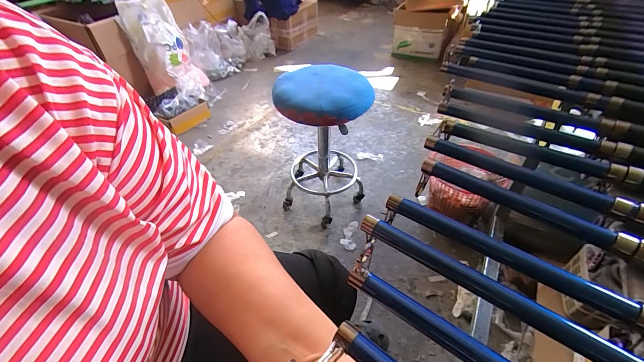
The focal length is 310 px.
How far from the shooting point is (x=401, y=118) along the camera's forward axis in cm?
190.9

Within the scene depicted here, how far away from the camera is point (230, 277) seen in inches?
11.01

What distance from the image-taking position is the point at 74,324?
17.9cm

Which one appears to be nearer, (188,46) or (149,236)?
(149,236)

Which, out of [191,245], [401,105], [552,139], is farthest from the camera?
[401,105]

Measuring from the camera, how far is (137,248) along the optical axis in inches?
8.89

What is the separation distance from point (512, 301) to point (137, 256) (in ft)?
0.849

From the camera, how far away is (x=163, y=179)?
0.821 feet

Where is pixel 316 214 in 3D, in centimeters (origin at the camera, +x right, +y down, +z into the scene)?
(-2.5, 14.9, 134.8)

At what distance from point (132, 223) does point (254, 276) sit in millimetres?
111

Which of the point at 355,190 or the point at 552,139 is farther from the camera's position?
the point at 355,190

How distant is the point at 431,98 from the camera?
6.567ft

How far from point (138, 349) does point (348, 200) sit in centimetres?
122.1

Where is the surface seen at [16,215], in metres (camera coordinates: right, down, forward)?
(-0.165, 0.019, 0.166)

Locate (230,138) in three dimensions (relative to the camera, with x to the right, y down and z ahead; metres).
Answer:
(-0.546, -0.255, 1.841)

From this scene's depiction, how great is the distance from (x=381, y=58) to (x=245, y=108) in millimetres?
1274

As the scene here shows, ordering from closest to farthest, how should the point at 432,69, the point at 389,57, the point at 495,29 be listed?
the point at 495,29
the point at 432,69
the point at 389,57

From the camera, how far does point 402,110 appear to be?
1.990m

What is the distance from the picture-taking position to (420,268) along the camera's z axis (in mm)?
1127

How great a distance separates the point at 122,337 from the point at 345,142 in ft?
5.217

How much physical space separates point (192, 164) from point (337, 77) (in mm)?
839

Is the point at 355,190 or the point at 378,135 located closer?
the point at 355,190

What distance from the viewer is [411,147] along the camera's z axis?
5.506 feet
